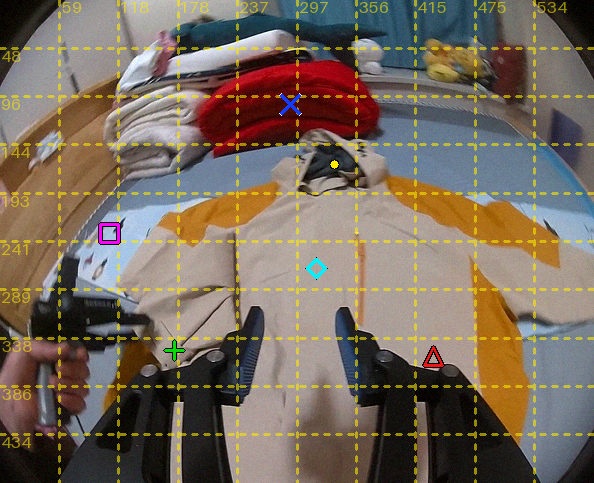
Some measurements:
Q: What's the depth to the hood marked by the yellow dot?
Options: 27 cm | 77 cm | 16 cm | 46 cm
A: 46 cm
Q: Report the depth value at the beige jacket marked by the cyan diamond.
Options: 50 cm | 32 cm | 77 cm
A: 32 cm
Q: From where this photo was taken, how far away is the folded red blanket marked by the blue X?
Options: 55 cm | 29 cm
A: 55 cm
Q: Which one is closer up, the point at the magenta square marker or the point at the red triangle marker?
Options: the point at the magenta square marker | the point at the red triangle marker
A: the point at the red triangle marker
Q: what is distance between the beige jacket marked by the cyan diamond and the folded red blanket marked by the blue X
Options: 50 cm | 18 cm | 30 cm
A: 50 cm
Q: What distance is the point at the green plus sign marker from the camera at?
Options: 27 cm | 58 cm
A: 27 cm
